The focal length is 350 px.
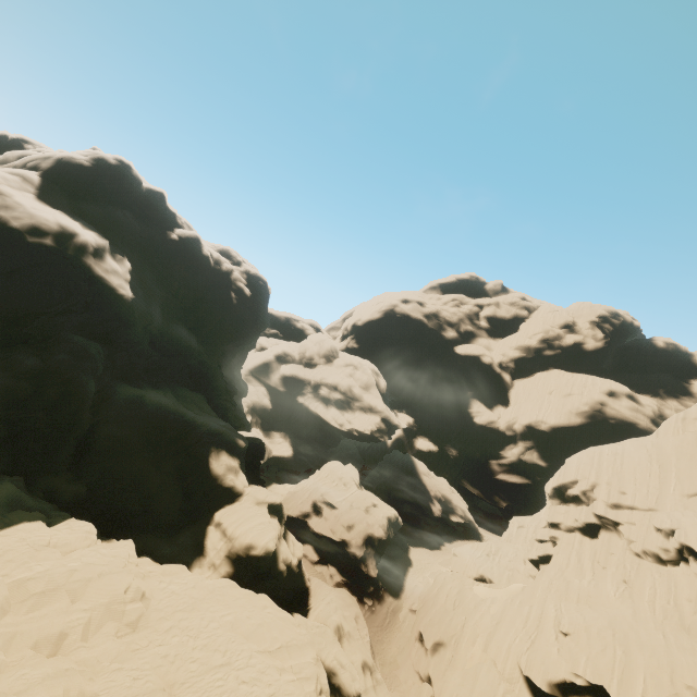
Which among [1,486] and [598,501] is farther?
[598,501]

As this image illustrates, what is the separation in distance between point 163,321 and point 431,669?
45.1 metres

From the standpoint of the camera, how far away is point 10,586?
1539 centimetres

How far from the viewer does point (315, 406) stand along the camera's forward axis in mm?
72625

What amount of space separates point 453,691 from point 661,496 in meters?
29.7

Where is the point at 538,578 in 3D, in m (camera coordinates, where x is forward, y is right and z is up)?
(41.22, 22.48, -27.24)

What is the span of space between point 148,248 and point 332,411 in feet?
141

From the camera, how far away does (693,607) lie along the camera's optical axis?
96.4ft

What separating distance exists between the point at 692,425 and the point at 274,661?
56226 millimetres

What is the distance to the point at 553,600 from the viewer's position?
36.4m

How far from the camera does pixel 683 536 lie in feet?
105

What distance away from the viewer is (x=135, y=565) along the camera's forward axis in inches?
799

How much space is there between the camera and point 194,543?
28453mm

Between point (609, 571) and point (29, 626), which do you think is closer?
point (29, 626)

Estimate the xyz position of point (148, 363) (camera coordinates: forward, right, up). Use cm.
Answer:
(3800, -2179, -160)

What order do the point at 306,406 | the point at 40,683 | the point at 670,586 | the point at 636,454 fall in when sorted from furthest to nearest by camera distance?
1. the point at 306,406
2. the point at 636,454
3. the point at 670,586
4. the point at 40,683

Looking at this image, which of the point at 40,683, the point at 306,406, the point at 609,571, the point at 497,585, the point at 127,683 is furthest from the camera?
the point at 306,406

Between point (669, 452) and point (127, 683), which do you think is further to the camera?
point (669, 452)

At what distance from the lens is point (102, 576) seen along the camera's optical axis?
1802 centimetres

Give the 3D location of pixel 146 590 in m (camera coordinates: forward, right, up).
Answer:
(19.02, -11.02, -13.22)

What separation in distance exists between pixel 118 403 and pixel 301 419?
4663 cm

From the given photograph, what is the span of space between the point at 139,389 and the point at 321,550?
2960cm

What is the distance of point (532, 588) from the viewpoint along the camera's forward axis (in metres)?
39.8
